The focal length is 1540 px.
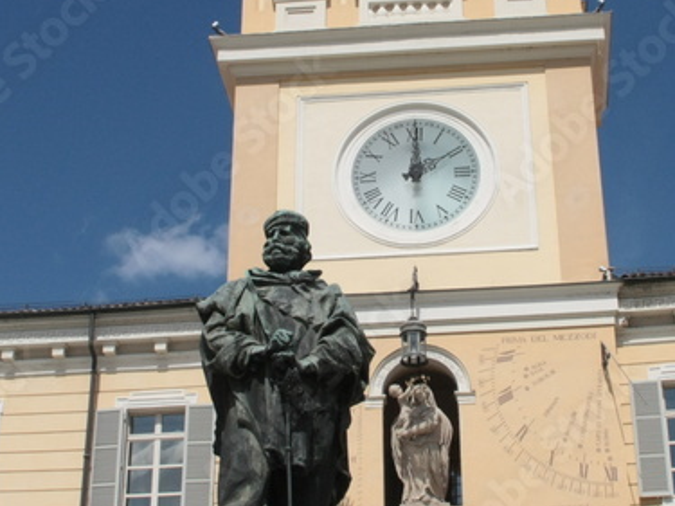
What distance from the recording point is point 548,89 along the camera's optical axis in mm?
25606

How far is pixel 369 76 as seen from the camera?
26.1 m

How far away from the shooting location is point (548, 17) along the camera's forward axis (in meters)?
25.7

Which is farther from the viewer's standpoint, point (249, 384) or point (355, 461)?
point (355, 461)

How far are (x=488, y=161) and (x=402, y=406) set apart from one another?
14.9ft

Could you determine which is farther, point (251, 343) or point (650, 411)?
point (650, 411)

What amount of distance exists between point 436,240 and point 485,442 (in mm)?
3531

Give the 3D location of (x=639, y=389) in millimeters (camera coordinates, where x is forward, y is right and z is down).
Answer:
(23442, 4593, 2070)

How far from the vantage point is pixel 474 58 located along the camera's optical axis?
25946 millimetres

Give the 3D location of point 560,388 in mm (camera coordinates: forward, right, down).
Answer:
(23063, 3331, 2004)

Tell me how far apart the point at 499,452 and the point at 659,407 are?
2611 millimetres

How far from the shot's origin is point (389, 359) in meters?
23.6

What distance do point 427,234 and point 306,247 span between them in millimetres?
14696

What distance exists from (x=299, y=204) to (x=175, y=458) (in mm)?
4481

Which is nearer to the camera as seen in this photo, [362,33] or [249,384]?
[249,384]

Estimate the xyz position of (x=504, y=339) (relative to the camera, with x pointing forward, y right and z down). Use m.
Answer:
(23.55, 2.55, 1.31)

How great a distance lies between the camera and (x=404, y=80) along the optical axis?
26.0 m

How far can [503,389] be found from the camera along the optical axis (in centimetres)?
2319

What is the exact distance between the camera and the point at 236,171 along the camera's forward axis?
25.5m

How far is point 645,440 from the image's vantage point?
2302cm

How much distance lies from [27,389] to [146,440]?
2199 millimetres
